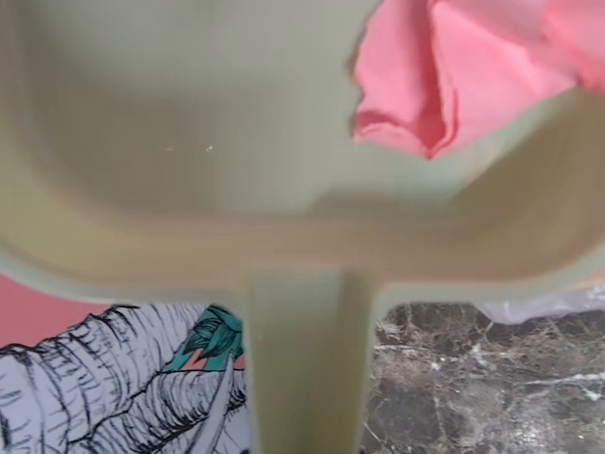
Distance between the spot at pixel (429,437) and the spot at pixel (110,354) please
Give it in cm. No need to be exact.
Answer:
32 cm.
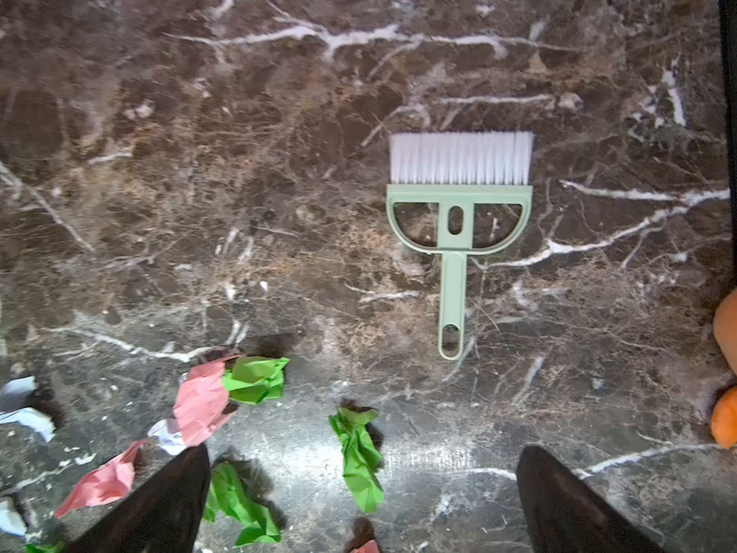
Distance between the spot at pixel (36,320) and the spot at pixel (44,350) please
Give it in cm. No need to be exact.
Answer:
3 cm.
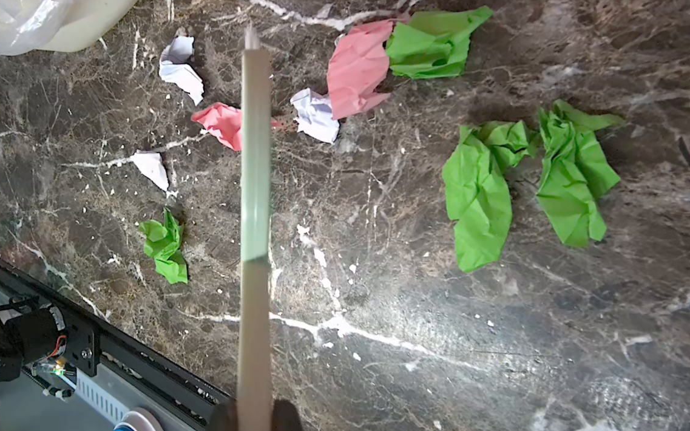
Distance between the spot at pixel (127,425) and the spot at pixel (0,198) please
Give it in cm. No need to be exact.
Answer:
43 cm.
